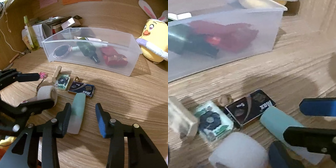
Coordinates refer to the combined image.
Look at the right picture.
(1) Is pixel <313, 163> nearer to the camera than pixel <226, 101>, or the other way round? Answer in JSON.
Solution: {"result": "pixel <313, 163>"}
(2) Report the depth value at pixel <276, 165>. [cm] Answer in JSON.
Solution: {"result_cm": 9.7}
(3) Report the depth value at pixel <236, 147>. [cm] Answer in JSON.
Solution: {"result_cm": 10.6}
